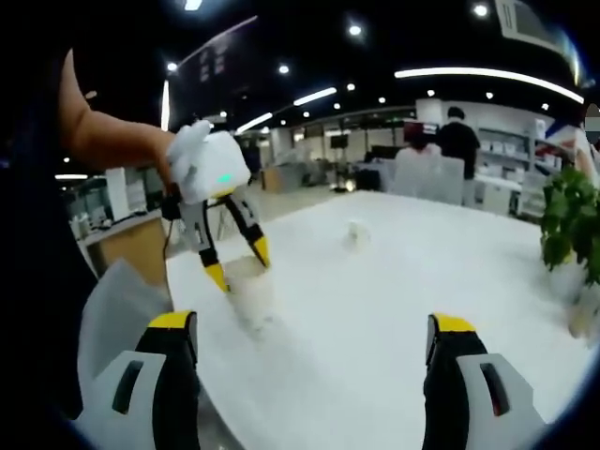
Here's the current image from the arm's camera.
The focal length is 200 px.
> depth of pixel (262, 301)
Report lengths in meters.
around 0.262 m
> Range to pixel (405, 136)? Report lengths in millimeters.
around 2459 mm
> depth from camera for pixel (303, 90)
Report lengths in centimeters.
around 409.9 cm
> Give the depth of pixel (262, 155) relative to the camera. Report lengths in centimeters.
around 575.4 cm
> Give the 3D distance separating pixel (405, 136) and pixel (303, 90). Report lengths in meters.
around 3.083 m
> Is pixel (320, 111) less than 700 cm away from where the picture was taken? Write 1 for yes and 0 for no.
1
